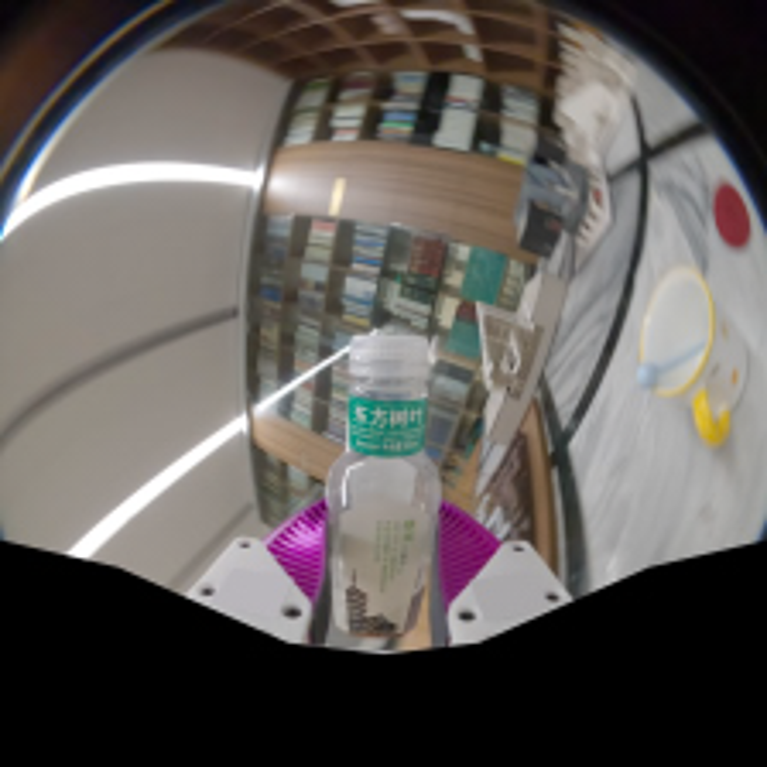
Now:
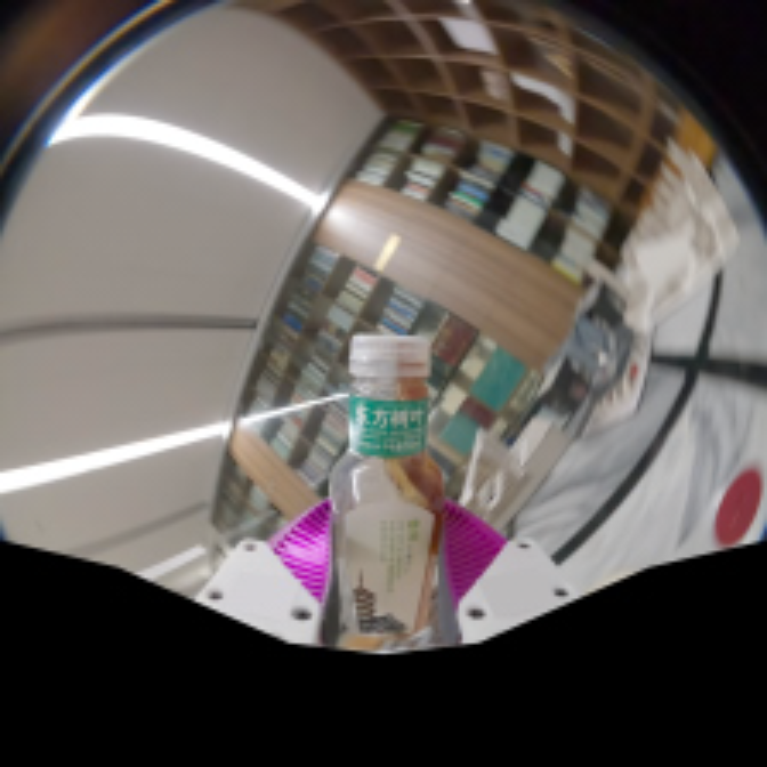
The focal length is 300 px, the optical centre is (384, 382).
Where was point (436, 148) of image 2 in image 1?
[352, 92]
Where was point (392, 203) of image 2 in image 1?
[326, 153]
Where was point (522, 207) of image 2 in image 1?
[451, 116]
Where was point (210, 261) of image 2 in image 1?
[173, 269]
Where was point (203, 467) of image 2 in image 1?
[236, 468]
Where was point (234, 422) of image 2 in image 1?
[249, 412]
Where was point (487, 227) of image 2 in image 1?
[425, 143]
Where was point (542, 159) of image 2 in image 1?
[456, 71]
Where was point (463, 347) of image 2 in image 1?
[440, 255]
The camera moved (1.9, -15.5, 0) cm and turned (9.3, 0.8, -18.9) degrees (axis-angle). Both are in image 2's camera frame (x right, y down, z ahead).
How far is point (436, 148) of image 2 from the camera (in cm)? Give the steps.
Same point in image 1: (352, 92)
Lens distortion: too large to triangulate
Depth by eye ≈ 209.7 cm
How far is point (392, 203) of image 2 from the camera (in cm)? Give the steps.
Same point in image 1: (326, 153)
Lens distortion: too large to triangulate
Depth by eye ≈ 235.7 cm
